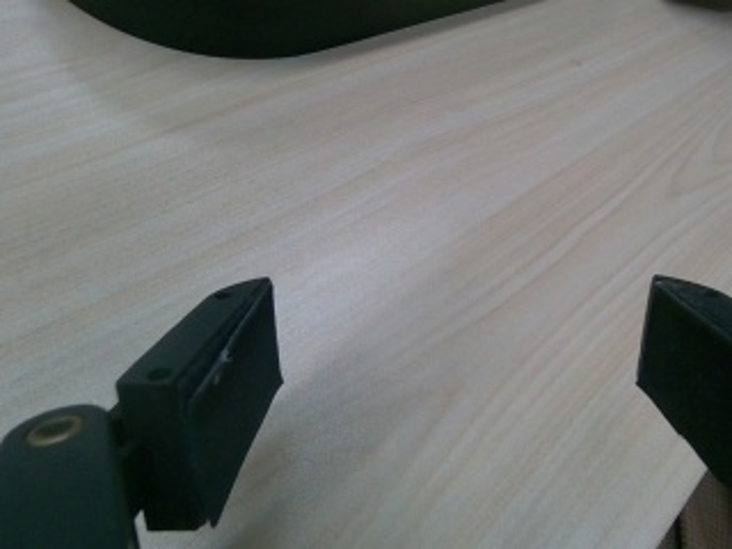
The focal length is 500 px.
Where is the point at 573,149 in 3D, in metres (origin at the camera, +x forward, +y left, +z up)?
(0.205, -0.089, 0.053)

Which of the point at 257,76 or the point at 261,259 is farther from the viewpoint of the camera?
the point at 257,76

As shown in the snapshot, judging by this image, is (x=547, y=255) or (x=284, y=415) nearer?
(x=284, y=415)

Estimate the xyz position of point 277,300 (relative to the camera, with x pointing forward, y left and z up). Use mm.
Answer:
(148, 25, -8)

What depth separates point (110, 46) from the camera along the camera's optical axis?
18.1 cm

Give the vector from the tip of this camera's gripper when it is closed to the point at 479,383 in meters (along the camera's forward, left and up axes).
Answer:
(0.035, -0.014, -0.025)

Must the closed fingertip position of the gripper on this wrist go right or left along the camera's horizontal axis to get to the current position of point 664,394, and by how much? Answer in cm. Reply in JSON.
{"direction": "right", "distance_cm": 3.4}

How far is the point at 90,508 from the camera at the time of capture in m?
0.05

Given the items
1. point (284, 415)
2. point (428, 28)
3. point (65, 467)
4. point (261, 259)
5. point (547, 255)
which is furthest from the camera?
point (428, 28)

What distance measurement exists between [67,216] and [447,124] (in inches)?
5.26

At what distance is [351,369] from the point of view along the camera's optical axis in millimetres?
142

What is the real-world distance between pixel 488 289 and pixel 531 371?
0.03 m

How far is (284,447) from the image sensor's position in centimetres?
12.9

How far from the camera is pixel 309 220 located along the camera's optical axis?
6.42 inches

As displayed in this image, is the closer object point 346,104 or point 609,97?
point 346,104

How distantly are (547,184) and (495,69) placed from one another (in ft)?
0.21

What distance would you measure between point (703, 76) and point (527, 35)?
108 mm

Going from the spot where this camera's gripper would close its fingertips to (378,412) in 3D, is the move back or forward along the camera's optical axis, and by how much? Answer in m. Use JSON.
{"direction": "forward", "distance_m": 0.025}

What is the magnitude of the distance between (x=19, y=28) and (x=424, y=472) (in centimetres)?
19.4

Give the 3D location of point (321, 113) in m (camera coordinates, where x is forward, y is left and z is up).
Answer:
(0.186, 0.016, 0.060)

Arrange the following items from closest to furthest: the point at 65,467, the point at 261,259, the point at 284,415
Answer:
the point at 65,467
the point at 284,415
the point at 261,259

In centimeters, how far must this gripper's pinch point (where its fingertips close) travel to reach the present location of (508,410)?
5.1

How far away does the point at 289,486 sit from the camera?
12.5 cm

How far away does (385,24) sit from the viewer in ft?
0.69

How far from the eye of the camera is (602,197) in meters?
0.19

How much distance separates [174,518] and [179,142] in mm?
128

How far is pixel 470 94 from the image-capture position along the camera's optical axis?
8.18 inches
